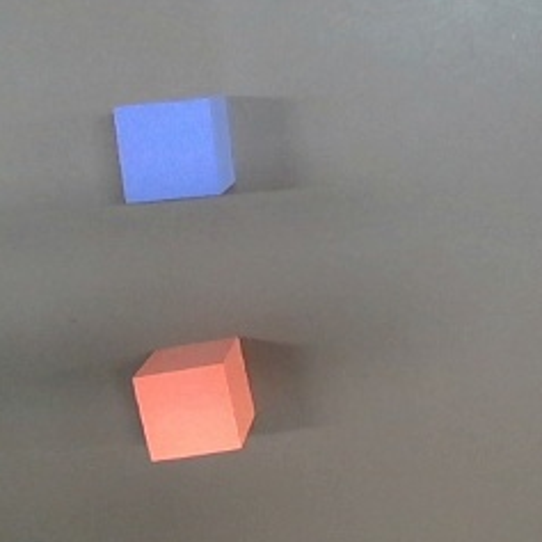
Looking from the bottom of the picture upward, is the orange block at [193, 392] seen later than the blue block at [172, 140]?
A: no
B: yes
Answer: A
Suppose a camera move to centre the blue block at [172, 140] is too large. Which side of centre will the blue block at [172, 140] end up on, right or left?
A: left
B: right
Answer: B
